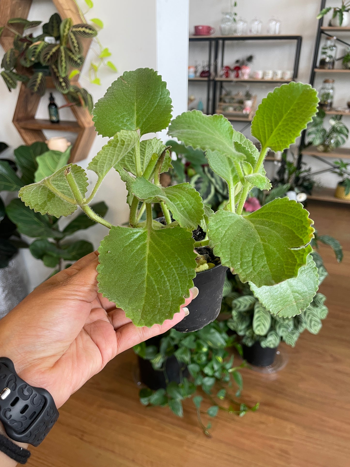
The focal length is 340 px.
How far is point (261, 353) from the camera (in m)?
1.573
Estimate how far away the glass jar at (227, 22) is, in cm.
395.7
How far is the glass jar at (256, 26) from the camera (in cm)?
393.0
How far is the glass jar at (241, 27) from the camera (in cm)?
395.9
